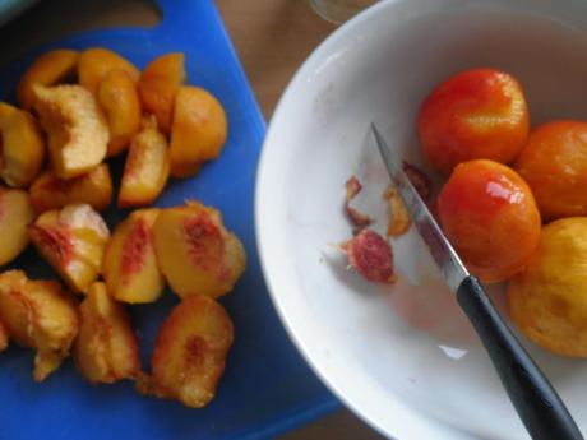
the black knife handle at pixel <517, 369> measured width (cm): 1.6
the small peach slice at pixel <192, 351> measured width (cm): 4.0
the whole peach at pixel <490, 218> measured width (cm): 6.1
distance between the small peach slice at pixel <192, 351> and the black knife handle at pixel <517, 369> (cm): 18.1
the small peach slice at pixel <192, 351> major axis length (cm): 5.8
